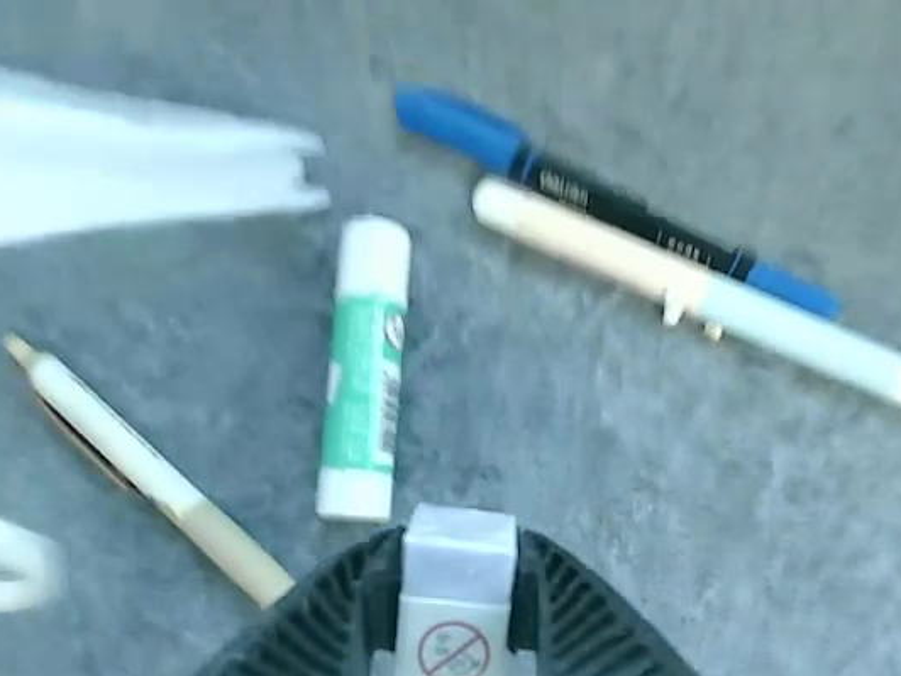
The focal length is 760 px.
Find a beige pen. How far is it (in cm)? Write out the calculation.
Position in the image: (146, 476)
Edges: (127, 484), (157, 451)
Apparent span = √((157 - 127)² + (484 - 451)²) = 45 px
Real span ≈ 1.2 cm
Distance = focal length · real span / apparent span = 760 · 1.2 / 45 = 20.3 cm
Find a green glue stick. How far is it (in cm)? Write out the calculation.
Position in the image: (359, 363)
Edges: (352, 519), (377, 218)
Apparent span = √((377 - 352)² + (519 - 218)²) = 302 px
Real span ≈ 8.3 cm
Distance = focal length · real span / apparent span = 760 · 8.3 / 302 = 20.9 cm
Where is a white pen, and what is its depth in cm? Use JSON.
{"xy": [715, 297], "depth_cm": 21.2}
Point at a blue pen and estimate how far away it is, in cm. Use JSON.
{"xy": [613, 204], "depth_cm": 21.8}
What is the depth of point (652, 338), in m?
0.218
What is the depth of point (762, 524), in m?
0.206
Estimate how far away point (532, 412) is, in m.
0.216
